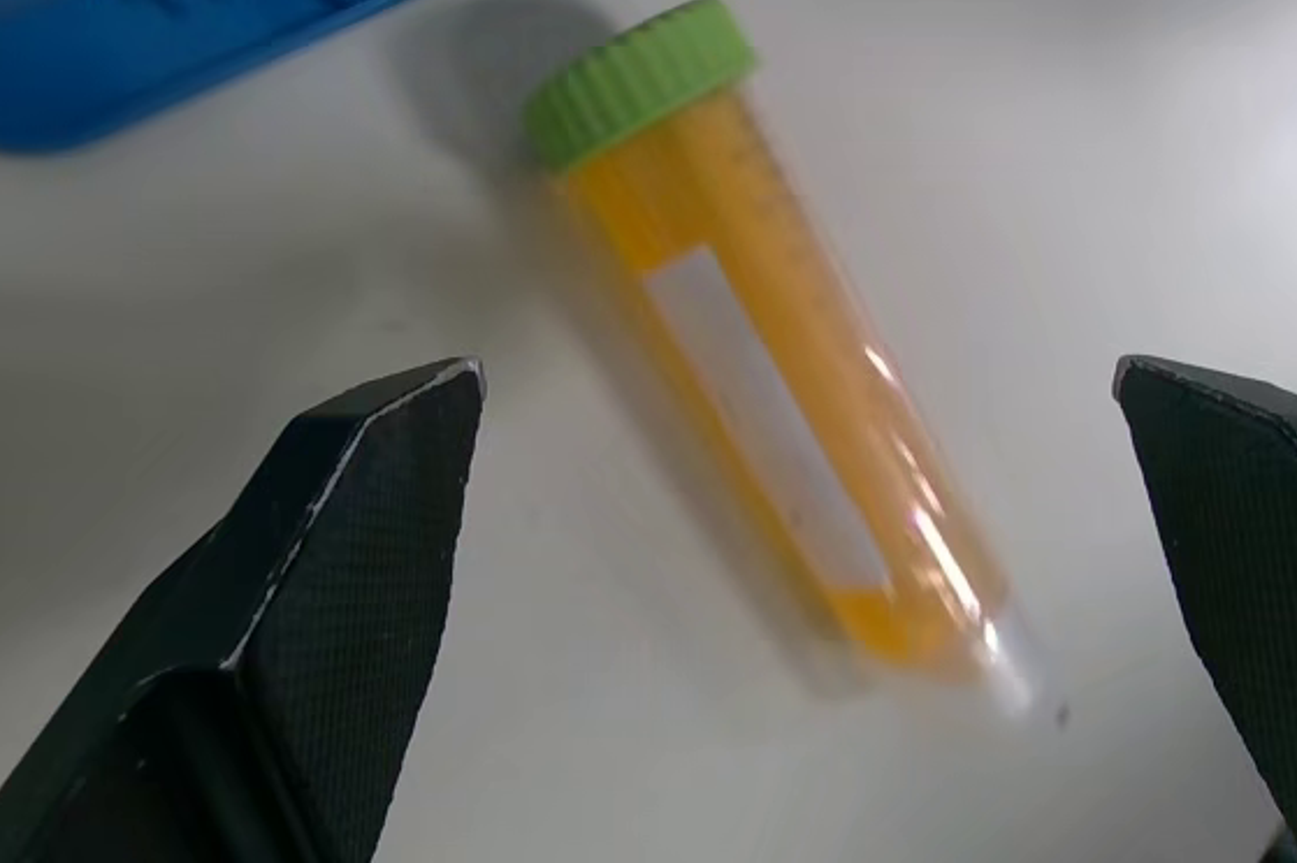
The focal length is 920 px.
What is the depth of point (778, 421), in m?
0.145
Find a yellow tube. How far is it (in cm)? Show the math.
Position in the image: (776, 353)
Endpoints: (612, 39), (910, 665)
Apparent span = sqrt((910 - 612)^2 + (665 - 39)^2) = 693 px
Real span ≈ 11.3 cm
Distance = focal length * real span / apparent span = 920 * 11.3 / 693 = 15.0 cm
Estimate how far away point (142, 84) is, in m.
0.121
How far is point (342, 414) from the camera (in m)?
0.076
